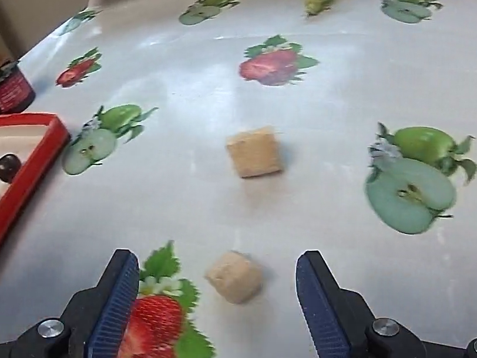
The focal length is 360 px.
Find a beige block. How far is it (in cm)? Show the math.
Position in the image: (252, 151)
Opposite edges: (231, 158), (278, 147)
Size in pixels = √((278 − 231)² + (158 − 147)²) = 48 px
True size ≈ 3.1 cm
Depth = focal length × true size / size in pixels = 360 × 3.1 / 48 = 23.2 cm
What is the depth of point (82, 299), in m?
0.088
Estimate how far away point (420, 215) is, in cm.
19.0
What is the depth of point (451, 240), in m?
0.172
